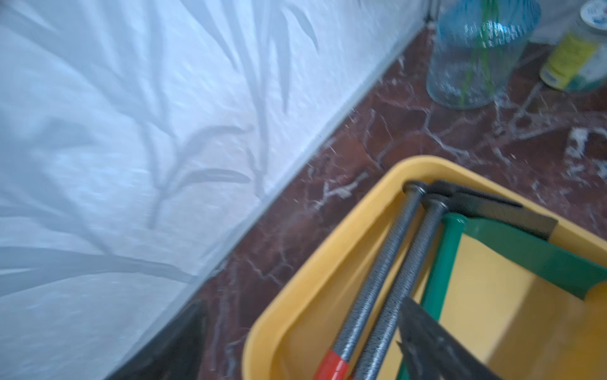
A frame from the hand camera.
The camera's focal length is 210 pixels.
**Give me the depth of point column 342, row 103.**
about 492 mm

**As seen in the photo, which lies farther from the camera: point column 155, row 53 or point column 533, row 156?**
point column 533, row 156

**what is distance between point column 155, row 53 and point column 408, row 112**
about 414 mm

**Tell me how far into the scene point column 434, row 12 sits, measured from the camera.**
about 532 mm

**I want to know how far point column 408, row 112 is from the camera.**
about 419 mm

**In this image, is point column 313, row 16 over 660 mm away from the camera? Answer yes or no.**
no

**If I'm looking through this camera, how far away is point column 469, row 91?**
about 360 mm

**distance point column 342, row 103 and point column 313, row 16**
about 182 mm

